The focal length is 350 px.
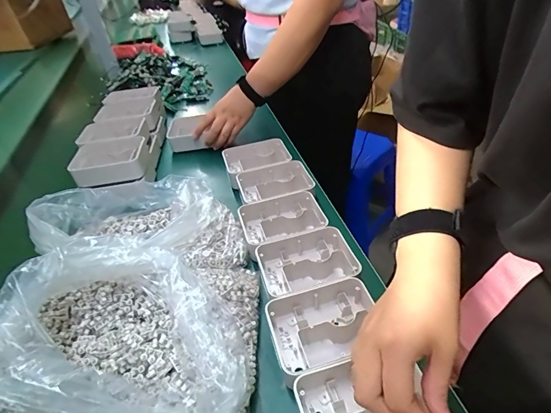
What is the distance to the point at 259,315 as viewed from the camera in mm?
455

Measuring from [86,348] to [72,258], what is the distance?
0.106 metres

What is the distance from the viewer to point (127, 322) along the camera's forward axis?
0.442 metres

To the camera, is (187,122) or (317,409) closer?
(317,409)

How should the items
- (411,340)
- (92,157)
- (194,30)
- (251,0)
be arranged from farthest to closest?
(194,30)
(251,0)
(92,157)
(411,340)

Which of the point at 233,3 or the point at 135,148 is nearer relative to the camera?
the point at 135,148

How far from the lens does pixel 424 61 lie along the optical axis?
26.5cm

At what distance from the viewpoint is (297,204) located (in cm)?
58.9

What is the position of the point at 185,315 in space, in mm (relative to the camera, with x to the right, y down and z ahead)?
(-98, 119, 384)

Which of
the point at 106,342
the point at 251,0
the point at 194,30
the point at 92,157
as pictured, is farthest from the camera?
the point at 194,30

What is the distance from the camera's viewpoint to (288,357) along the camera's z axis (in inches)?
16.31

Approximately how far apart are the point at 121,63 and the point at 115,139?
505 mm

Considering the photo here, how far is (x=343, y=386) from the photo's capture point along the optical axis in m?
0.376

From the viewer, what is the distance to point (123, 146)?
2.202ft

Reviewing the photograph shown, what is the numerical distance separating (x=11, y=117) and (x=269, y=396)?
118.3 centimetres

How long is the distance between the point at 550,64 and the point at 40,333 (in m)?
0.431

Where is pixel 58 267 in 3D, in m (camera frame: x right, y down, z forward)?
(-0.231, 0.065, 0.374)

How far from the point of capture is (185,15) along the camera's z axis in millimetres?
1530

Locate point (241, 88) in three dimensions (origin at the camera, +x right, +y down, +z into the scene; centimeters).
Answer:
(-7.4, -25.4, 75.8)

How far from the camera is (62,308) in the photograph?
44.1cm

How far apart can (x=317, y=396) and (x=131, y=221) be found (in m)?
0.399

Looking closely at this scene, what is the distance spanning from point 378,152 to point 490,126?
1002 millimetres

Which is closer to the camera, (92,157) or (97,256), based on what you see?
(97,256)
